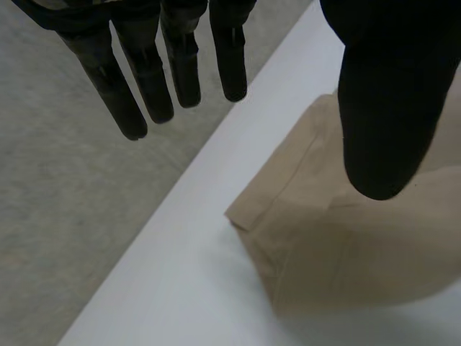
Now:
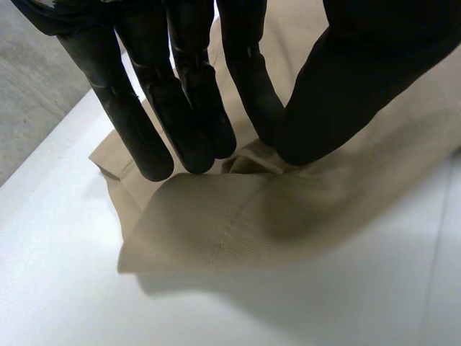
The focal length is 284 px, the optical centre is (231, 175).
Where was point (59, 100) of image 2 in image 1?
[181, 157]
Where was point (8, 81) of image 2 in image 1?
[150, 148]
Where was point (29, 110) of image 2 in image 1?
[162, 167]
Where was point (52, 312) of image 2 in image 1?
[214, 330]
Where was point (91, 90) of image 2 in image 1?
[204, 147]
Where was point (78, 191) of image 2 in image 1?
[214, 238]
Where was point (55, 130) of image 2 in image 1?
[179, 182]
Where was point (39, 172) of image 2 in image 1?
[176, 218]
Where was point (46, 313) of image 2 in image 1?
[210, 330]
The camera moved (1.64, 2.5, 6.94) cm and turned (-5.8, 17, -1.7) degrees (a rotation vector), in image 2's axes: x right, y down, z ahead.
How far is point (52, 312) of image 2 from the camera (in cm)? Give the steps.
Match in image 1: (214, 330)
Lens distortion: small
With the camera's turn undone = (214, 330) rotated by (5.8, -17, 1.7) degrees = (124, 301)
Shift in x = 124 − 52 = 72 px
Pixels from centre = 124 − 231 = -107 px
Depth = (focal length × move right − pixels from centre × move ahead) ÷ shift = (284 × 1.64 − (-107) × 6.94) ÷ 72 = (465.76 − (-742.58)) ÷ 72 = 1208.34 ÷ 72 = 16.8 cm
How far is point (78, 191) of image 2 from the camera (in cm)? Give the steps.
Match in image 1: (214, 238)
Lens distortion: small
With the camera's turn undone = (214, 238) rotated by (5.8, -17, 1.7) degrees = (125, 209)
Shift in x = 125 − 78 = 47 px
Pixels from centre = 125 − 231 = -106 px
Depth = (focal length × move right − pixels from centre × move ahead) ÷ shift = (284 × 1.64 − (-106) × 6.94) ÷ 47 = (465.76 − (-735.64)) ÷ 47 = 1201.4 ÷ 47 = 25.6 cm
